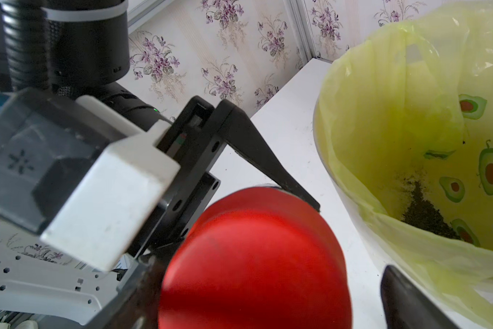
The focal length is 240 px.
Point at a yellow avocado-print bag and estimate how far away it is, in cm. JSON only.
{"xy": [407, 113], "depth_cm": 35.7}
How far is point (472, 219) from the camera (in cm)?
34.1
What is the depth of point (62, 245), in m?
0.068
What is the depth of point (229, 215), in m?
0.078
